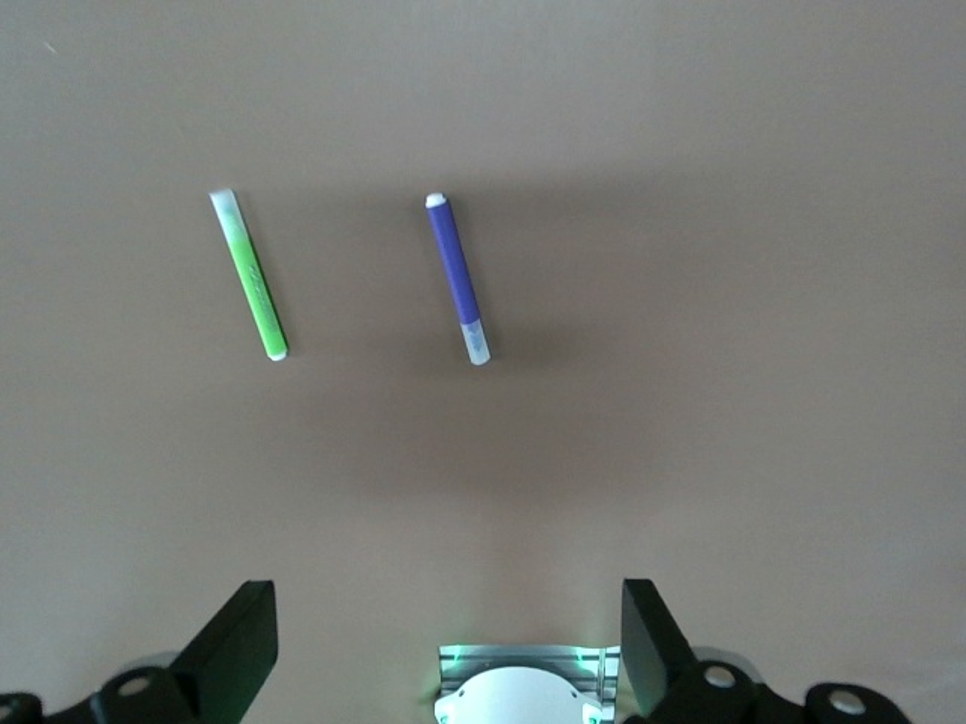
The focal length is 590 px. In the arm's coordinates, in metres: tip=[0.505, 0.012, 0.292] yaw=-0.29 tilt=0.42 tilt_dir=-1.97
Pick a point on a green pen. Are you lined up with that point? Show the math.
Green pen: at (222, 199)
Where the gripper would land: (491, 253)
Gap right in the picture ≈ -0.188 m
Gap up in the picture ≈ 0.043 m
Picture right, in the arm's axes = (cos(yaw), sin(yaw)) = (cos(-0.29), sin(-0.29)) = (0.958, -0.286)
Picture up, in the arm's axes = (-sin(yaw), cos(yaw)) = (0.286, 0.958)
Move = gap right * picture right + gap up * picture up = -0.188 * (0.958, -0.286) + 0.043 * (0.286, 0.958) = (-0.168, 0.095) m
Goal = tip + move = (0.505, 0.012) + (-0.168, 0.095) = (0.337, 0.107) m
Distance to move = sqrt((-0.168)^2 + 0.095^2) = 0.193 m
Lined up (within 0.02 m)? 0.193 >= 0.02, so no
